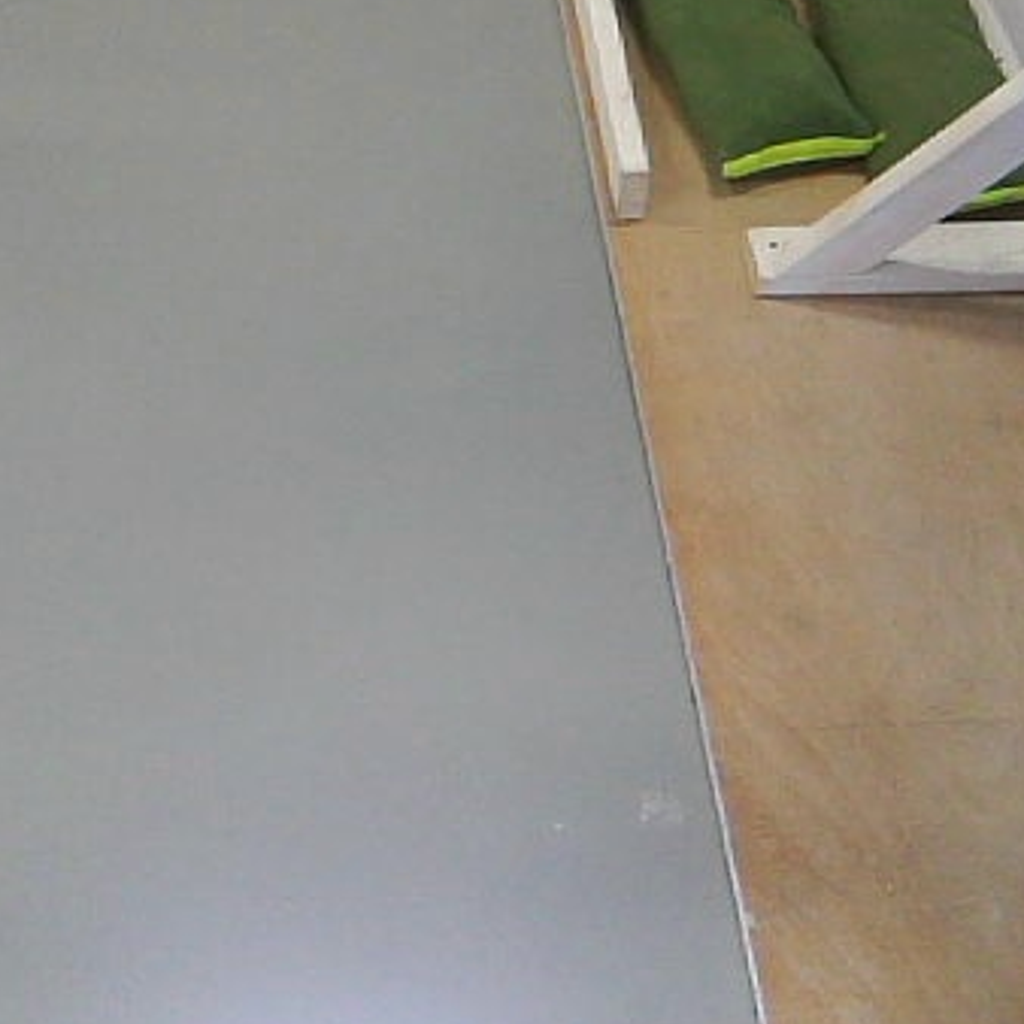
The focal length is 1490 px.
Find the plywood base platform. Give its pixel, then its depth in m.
(892, 525), 1.498 m
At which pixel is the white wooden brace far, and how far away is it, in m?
(910, 249), 1.665 m
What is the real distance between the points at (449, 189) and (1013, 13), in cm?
75.5
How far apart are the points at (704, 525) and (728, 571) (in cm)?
5.2
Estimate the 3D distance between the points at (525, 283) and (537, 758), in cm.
57.2
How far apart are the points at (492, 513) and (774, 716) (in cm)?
33.4
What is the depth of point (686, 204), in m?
1.77
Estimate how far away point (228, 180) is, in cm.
183.8
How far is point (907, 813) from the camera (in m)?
1.29
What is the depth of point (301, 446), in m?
1.57
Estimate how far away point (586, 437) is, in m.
1.57
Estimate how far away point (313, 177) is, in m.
1.84
